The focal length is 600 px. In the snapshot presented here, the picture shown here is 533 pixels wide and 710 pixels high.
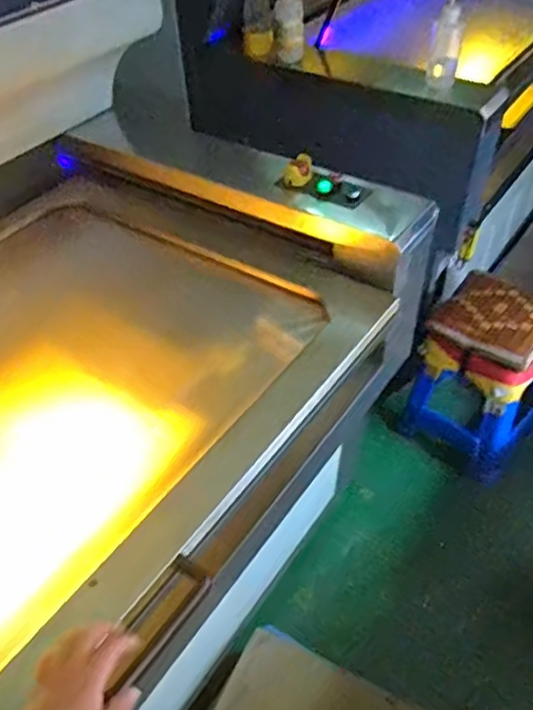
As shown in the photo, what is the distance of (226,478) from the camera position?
82.9 centimetres

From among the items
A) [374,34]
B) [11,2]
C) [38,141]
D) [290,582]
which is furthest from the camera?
[374,34]

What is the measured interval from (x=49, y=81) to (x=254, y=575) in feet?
3.909

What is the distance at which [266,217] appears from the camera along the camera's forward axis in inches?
48.04

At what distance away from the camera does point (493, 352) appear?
162.2 cm

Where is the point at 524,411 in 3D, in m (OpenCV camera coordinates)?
(0.804, 0.177, 1.855)

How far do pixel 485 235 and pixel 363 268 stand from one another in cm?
150.9

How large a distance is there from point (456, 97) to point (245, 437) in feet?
3.818

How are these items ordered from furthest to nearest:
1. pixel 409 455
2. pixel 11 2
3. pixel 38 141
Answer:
pixel 409 455, pixel 38 141, pixel 11 2

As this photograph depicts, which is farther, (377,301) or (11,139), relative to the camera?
(11,139)

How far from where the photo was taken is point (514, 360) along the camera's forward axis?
1590 mm

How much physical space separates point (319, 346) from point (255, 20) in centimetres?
116.8

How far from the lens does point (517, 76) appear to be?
184.4 centimetres

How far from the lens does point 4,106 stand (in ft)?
3.836

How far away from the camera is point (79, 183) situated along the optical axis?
1403mm

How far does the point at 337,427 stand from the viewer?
118.3cm

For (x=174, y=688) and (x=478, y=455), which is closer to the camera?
(x=174, y=688)

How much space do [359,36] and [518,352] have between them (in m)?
1.630

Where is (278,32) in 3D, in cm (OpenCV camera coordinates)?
(3.4, -88.4, 171.1)

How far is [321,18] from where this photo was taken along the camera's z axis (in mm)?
1782

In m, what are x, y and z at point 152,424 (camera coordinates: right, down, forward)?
(-0.238, 0.147, 1.252)

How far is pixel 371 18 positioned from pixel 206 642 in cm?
239.3
